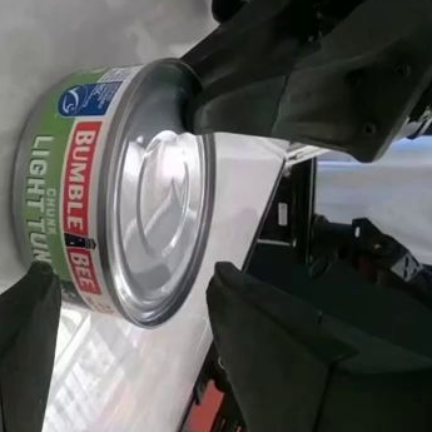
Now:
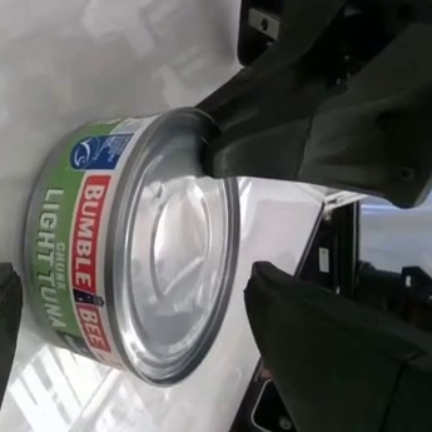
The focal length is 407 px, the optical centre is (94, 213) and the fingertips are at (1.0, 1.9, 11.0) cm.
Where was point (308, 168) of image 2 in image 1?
[281, 124]
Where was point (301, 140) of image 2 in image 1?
[276, 97]
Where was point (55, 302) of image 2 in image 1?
[45, 248]
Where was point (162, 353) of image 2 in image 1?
[145, 297]
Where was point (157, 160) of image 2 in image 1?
[141, 112]
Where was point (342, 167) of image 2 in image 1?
[312, 123]
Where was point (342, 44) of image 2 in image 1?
[314, 1]
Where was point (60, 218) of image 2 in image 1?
[50, 164]
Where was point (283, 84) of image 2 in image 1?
[259, 40]
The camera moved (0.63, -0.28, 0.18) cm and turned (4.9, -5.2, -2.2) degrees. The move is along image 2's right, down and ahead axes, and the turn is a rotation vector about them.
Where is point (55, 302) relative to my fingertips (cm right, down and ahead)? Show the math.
Match in image 1: (45, 248)
Lens distortion: small
With the camera's turn undone = (45, 248) rotated by (-4.9, 5.2, 2.2) degrees = (80, 282)
Parallax in x = 80 − 55 = 25 px
Pixels from centre = 80 − 94 = -14 px
Depth = (focal length × move right − pixels from centre × move ahead) ÷ parallax = (407 × 0.63 − (-14) × 0.18) ÷ 25 = (256.41 − (-2.52)) ÷ 25 = 258.93 ÷ 25 = 10.4 cm
Right of the camera = (x − centre x) × depth ÷ focal length = (55 − 94) × 10.4 ÷ 407 = -1.0 cm
Down from the camera = (y − centre y) × depth ÷ focal length = (302 − 213) × 10.4 ÷ 407 = 2.3 cm
Offset = (right, down, depth) − fingertips = (-1.0, 2.3, 10.4) − (1.0, 1.9, 11.0) = (-2.0, 0.4, -0.6) cm
If I closed now, would that point be between the fingertips? maybe
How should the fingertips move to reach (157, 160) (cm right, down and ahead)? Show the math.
Match in image 1: (141, 112)
Lens distortion: small
With the camera's turn undone = (141, 112) rotated by (-4.9, 5.2, 2.2) degrees = (181, 150)
Parallax in x = 181 − 157 = 24 px
Pixels from centre = 181 − 94 = 87 px
Depth = (focal length × move right − pixels from centre × move ahead) ÷ parallax = (407 × 0.63 − 87 × 0.18) ÷ 24 = (256.41 − 15.66) ÷ 24 = 240.75 ÷ 24 = 10.0 cm
Right of the camera = (x − centre x) × depth ÷ focal length = (157 − 94) × 10.0 ÷ 407 = 1.5 cm
Down from the camera = (y − centre y) × depth ÷ focal length = (160 − 213) × 10.0 ÷ 407 = -1.3 cm
Offset = (right, down, depth) − fingertips = (1.5, -1.3, 10.0) − (1.0, 1.9, 11.0) = (0.5, -3.2, -1.0) cm
If I closed now, would that point be between the fingertips? no
